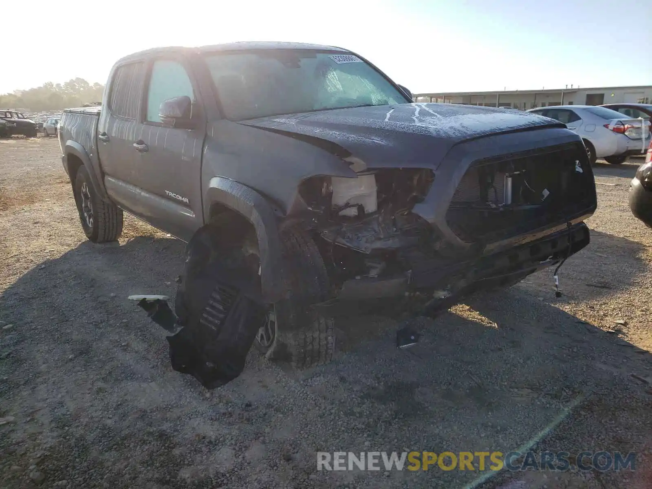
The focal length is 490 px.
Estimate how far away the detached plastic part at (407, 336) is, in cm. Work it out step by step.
Endpoints: (396, 337), (419, 337)
Physical size ≈ 13.2 cm
Apparent size = 419 - 396 = 23 px
Depth = focal length * physical size / apparent size = 490 * 13.2 / 23 = 281.2 cm
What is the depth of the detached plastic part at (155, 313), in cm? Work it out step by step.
Endpoints: (133, 295), (174, 333)
Physical size ≈ 39.3 cm
Apparent size = sqrt((174 - 133)^2 + (333 - 295)^2) = 56 px
Depth = focal length * physical size / apparent size = 490 * 39.3 / 56 = 343.9 cm
